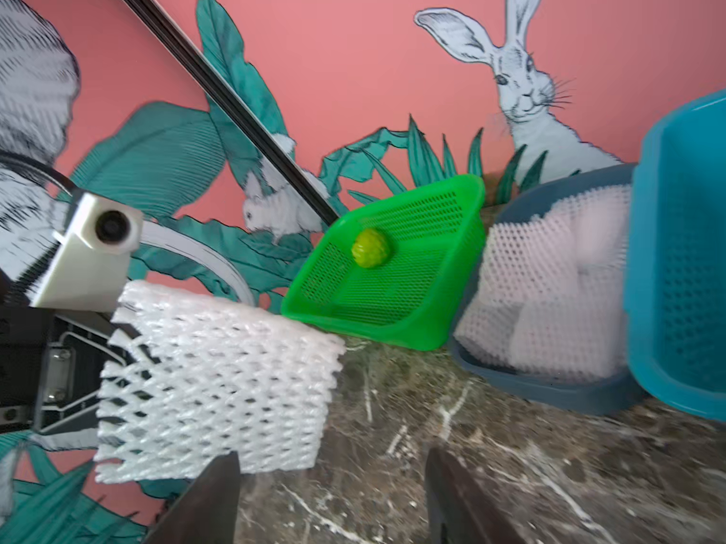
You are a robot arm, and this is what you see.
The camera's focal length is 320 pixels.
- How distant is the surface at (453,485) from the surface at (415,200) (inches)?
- I'd say 20.2in.
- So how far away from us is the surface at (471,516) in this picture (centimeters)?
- Roughly 6.8cm from the viewpoint.
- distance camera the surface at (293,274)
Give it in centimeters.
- About 83.0cm from the camera.
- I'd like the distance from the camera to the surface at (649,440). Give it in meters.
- The depth is 0.271m.
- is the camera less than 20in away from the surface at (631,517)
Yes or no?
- yes
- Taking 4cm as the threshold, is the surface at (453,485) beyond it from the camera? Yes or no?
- yes
